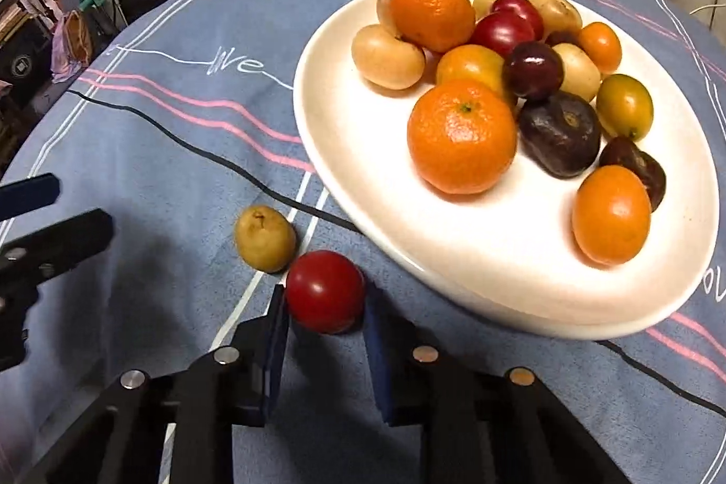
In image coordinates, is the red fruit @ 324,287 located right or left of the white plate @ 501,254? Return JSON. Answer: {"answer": "left"}
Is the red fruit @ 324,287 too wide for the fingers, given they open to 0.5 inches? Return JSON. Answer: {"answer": true}
